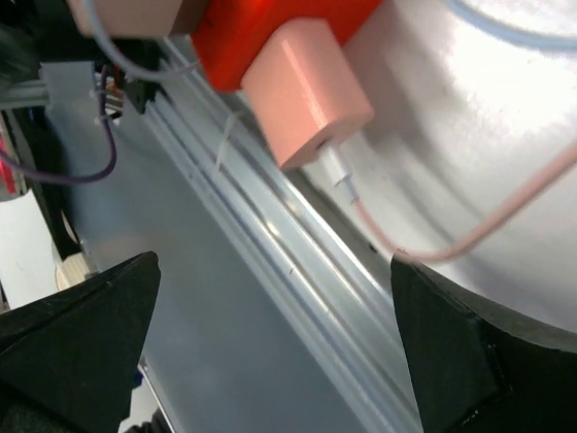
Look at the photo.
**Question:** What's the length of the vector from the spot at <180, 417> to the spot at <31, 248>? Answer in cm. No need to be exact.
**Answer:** 228

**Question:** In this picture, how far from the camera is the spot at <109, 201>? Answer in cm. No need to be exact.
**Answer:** 55

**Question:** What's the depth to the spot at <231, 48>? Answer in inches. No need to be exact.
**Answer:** 6

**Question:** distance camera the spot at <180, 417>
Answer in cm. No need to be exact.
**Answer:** 58

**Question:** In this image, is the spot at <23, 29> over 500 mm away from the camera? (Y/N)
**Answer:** N.

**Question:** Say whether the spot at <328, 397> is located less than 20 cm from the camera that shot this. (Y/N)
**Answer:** N.

